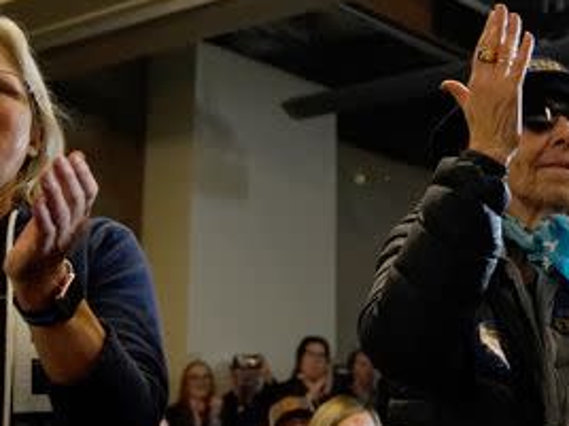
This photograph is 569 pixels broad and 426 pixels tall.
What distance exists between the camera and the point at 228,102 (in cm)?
667

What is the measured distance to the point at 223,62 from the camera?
6.70m

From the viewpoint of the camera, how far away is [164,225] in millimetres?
6423

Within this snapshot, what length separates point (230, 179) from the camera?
21.5ft

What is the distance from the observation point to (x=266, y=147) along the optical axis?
22.5ft

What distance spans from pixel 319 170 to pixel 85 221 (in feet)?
20.3

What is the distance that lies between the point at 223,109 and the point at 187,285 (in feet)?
3.99

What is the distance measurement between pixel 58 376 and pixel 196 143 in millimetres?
5416

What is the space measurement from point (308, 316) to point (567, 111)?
18.7 ft

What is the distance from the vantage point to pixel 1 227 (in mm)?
1233

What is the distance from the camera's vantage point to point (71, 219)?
3.35ft

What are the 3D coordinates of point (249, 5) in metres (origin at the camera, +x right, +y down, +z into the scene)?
(-0.13, -0.90, 4.39)

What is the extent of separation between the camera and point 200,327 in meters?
6.19

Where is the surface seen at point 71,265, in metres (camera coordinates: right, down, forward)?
(-0.22, 0.06, 1.11)

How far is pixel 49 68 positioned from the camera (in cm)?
543

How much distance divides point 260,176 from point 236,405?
1636 millimetres

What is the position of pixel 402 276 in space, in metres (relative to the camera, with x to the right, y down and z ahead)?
(0.13, 0.07, 1.12)
